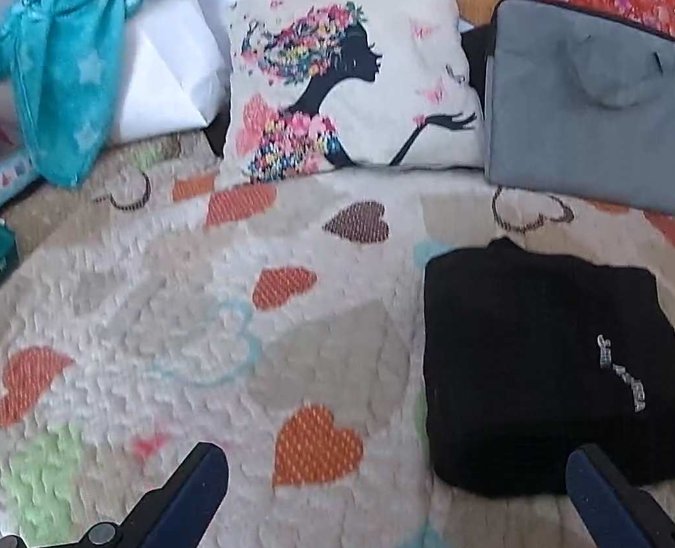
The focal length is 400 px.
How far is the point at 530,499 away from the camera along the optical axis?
16.9 centimetres

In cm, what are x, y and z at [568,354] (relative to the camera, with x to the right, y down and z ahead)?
(12.5, 4.2, 19.0)

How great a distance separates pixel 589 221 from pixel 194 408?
438 millimetres

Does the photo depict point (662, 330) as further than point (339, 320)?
No

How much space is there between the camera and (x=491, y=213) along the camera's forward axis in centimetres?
42.3

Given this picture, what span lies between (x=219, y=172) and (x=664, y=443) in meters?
0.58

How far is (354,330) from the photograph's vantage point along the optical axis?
0.996 ft

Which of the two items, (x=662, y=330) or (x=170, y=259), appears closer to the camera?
(x=662, y=330)

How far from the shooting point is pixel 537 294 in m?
0.23

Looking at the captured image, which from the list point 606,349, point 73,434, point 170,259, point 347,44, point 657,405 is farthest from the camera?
point 347,44

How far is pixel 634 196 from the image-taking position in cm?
41.5

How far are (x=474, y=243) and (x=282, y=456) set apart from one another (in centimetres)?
27.4

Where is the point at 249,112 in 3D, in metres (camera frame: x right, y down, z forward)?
(-0.124, -0.222, 0.513)

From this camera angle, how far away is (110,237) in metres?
0.41

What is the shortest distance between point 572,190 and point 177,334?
47.3 centimetres

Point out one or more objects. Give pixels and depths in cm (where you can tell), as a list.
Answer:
- teal towel (72, 59)
- heart-patterned quilt (203, 345): 30.2 cm
- black pants (550, 371): 17.7 cm
- grey IPASON laptop bag (603, 104): 41.4 cm
- printed pillow (348, 83): 47.1 cm

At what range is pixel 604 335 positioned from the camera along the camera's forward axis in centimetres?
20.3

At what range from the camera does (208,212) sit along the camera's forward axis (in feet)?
1.55
